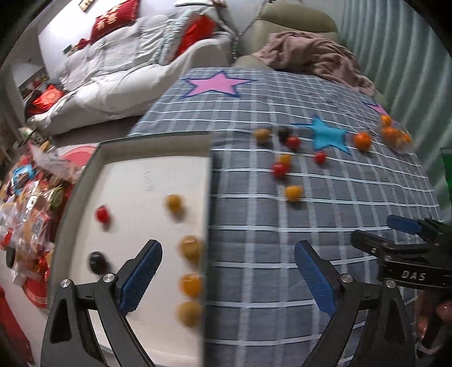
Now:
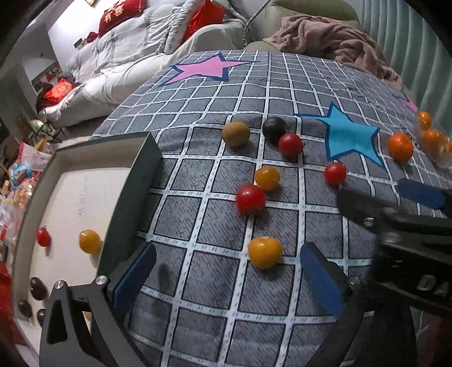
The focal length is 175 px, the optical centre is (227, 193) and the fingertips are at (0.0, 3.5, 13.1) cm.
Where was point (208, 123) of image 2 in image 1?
[238, 129]
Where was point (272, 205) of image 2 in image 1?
[288, 174]
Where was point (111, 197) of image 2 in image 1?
[181, 175]
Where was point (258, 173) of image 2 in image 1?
[281, 157]
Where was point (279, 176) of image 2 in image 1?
[290, 160]
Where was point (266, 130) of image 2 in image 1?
[279, 134]
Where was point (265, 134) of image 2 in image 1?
[279, 136]
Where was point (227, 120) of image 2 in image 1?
[251, 127]
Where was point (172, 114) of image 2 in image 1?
[207, 121]
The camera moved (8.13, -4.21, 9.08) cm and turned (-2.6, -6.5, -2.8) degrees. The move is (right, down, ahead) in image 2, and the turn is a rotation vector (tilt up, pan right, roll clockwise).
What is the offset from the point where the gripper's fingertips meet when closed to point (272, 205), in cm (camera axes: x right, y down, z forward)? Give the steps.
In image 1: (288, 174)
Lens distortion: too large to triangulate
Depth: about 13.4 cm
Right of the camera = (x - centre x) * depth / focal length = (272 - 227) * 13.4 / 175 = 3.4 cm
Down from the camera = (y - centre y) * depth / focal length = (205 - 193) * 13.4 / 175 = 0.9 cm
Offset = (right, down, depth) - fingertips = (3.4, 0.9, 13.4) - (0.0, 3.5, 13.1) = (3.4, -2.6, 0.3) cm
Between the fingers? no
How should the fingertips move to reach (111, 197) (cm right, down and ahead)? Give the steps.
In image 1: (181, 175)
Lens distortion: too large to triangulate
Depth: about 15.0 cm
Right of the camera: about -12.0 cm
Down from the camera: about 0.4 cm
Offset = (right, down, depth) - fingertips = (-12.0, 0.4, 15.0) - (0.0, 3.5, 13.1) = (-12.0, -3.1, 1.9) cm
Between the fingers? no
